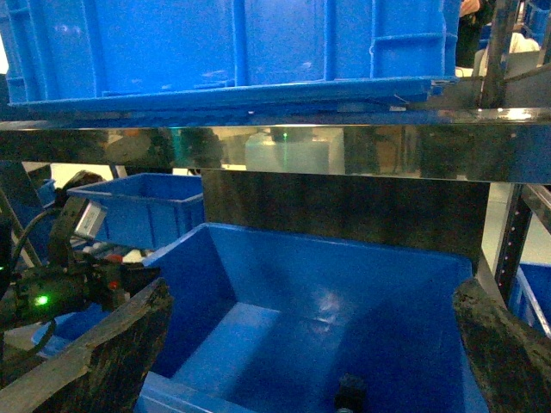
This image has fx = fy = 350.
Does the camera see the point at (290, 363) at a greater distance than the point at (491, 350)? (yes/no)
yes
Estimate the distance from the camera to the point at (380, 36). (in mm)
208 millimetres
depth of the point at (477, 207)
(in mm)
480 millimetres
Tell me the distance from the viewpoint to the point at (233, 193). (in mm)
640 millimetres
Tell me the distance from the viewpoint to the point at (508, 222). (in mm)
878 millimetres
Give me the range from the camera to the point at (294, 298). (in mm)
638 millimetres
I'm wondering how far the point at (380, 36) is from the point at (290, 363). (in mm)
487 millimetres
